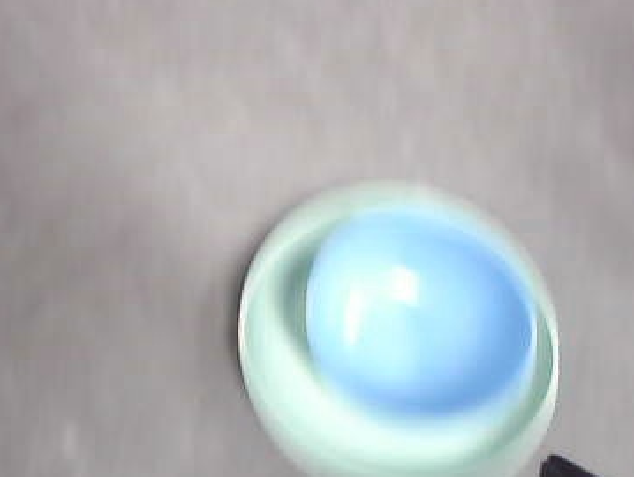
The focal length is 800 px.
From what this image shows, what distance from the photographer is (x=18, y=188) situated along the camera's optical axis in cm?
52.9

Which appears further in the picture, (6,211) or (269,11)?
(269,11)

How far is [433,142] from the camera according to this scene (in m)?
0.595

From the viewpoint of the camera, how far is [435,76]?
0.619 m

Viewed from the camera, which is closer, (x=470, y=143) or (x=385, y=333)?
(x=385, y=333)

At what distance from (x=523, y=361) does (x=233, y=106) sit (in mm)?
267

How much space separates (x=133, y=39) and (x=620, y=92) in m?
0.367

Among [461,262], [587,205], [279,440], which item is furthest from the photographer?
[587,205]

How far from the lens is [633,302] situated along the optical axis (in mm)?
563

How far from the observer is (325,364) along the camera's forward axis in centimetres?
49.7

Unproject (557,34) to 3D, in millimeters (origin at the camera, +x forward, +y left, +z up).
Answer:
(653, -184, 157)

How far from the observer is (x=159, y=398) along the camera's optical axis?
0.483 meters

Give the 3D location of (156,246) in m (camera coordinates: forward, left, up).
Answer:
(0.526, 0.107, -0.005)

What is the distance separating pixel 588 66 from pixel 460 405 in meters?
0.307

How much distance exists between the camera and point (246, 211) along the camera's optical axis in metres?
0.548

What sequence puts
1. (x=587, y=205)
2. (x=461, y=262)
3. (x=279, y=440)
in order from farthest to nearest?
(x=587, y=205), (x=461, y=262), (x=279, y=440)

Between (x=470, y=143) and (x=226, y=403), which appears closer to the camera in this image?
(x=226, y=403)

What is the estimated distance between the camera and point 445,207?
573mm

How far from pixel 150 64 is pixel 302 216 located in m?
0.161

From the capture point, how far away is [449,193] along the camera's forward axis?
0.579 m

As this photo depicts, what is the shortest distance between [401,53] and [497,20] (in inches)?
3.37

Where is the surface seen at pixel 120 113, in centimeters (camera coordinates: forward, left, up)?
(56.5, 13.9, 8.8)

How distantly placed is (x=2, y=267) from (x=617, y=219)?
423mm
